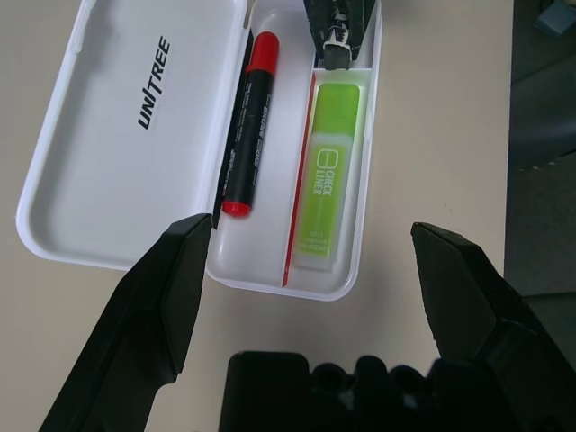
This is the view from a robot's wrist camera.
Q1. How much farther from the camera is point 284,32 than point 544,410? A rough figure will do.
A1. ~18cm

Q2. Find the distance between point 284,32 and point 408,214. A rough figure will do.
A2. ~15cm

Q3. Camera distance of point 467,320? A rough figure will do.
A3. ~9cm

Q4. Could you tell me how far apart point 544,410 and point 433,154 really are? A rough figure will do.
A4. ~16cm

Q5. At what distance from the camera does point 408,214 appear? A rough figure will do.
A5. ~20cm

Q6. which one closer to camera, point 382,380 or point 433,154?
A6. point 382,380

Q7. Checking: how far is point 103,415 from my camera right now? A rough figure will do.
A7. ~6cm

